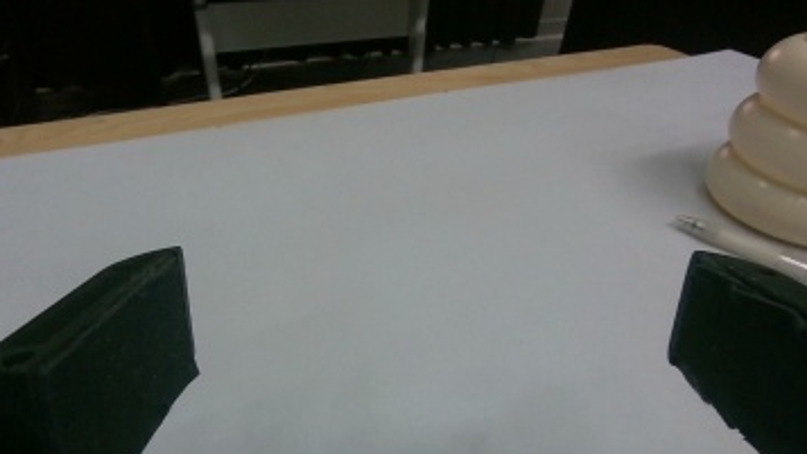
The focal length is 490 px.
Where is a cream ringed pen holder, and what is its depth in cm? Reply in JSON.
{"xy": [785, 172], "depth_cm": 26.6}
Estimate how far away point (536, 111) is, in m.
0.417
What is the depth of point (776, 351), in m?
0.069
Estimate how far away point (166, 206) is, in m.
0.286
